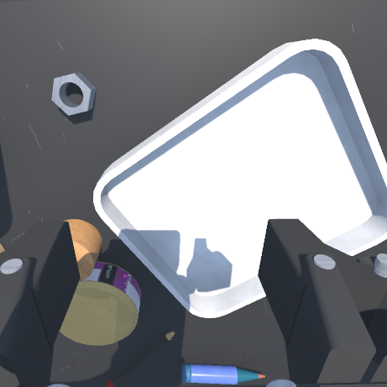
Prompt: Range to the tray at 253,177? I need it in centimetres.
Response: About 23.7 cm.

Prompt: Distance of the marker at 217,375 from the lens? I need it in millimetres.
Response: I'd say 334 mm.

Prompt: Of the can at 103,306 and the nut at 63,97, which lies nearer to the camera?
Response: The nut is the nearer one.

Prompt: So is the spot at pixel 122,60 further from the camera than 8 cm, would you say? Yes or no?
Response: Yes

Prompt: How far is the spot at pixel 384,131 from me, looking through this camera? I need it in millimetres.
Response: The depth is 230 mm.

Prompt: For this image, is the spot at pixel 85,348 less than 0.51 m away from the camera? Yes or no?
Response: Yes

